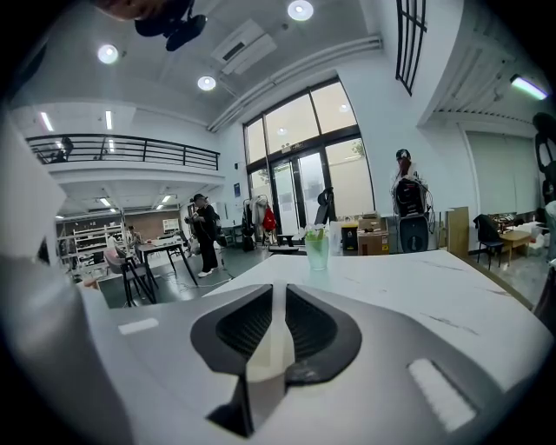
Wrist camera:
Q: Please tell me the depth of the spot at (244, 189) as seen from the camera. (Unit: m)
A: 4.07
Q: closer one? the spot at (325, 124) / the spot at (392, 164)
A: spot at (392, 164)
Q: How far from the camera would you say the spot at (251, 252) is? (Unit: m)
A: 3.33
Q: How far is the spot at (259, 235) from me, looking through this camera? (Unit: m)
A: 4.07
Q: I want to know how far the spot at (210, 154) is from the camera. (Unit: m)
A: 4.21
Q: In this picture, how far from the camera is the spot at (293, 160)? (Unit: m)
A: 3.24
